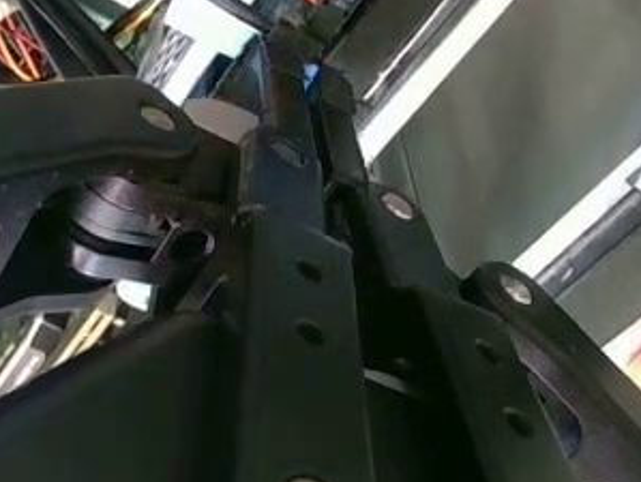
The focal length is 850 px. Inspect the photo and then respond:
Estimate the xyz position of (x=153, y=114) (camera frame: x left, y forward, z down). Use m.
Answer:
(0.022, 0.109, -0.017)

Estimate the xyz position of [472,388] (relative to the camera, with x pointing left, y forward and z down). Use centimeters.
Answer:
(-1.5, 9.0, 1.5)

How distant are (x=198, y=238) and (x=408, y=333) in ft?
0.094

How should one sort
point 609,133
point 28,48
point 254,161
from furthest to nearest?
1. point 28,48
2. point 609,133
3. point 254,161

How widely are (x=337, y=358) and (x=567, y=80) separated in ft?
0.574

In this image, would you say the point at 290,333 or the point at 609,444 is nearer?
the point at 290,333

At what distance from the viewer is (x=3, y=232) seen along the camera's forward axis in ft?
0.304

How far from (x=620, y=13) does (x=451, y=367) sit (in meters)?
0.163

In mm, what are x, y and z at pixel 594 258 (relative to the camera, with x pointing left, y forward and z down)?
(-54, 177, 3)

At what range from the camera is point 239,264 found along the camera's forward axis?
91mm

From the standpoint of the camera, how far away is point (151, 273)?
10.8cm

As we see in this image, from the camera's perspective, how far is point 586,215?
17.6 centimetres

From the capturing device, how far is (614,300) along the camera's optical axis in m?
0.182

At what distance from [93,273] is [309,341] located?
1.39 inches

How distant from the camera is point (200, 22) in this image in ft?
0.524

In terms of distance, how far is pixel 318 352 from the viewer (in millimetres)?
82

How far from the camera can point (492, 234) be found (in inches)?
9.47

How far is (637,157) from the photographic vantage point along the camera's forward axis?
168 mm

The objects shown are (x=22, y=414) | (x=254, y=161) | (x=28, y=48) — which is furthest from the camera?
(x=28, y=48)

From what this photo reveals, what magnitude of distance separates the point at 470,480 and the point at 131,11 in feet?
0.683

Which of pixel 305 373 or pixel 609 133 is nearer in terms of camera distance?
pixel 305 373

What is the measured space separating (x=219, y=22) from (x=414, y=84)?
4.0 centimetres

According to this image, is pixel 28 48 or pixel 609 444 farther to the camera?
pixel 28 48
